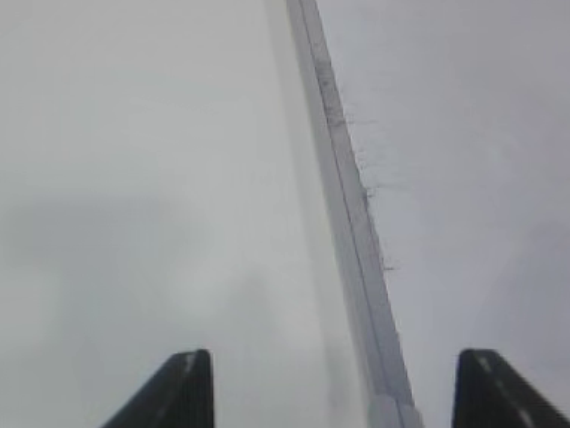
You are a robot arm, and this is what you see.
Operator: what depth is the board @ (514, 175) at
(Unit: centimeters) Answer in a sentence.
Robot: From the viewpoint of this photo, the board @ (514, 175) is 39.3 centimetres away.
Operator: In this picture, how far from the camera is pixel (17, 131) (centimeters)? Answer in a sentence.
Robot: The image puts pixel (17, 131) at a depth of 42.3 centimetres.
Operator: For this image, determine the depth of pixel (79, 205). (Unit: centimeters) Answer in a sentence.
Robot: Measured from the camera, pixel (79, 205) is 39.1 centimetres away.
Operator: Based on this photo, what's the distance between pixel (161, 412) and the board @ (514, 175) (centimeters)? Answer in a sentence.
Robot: A string stretched from pixel (161, 412) to the board @ (514, 175) would measure 33.2 centimetres.
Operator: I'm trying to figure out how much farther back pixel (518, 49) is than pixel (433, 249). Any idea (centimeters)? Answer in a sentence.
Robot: The depth of pixel (518, 49) exceeds that of pixel (433, 249) by 9.0 centimetres.
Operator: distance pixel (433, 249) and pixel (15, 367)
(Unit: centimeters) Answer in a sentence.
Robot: Measured in 3D, the distance from pixel (433, 249) to pixel (15, 367) is 20.3 centimetres.
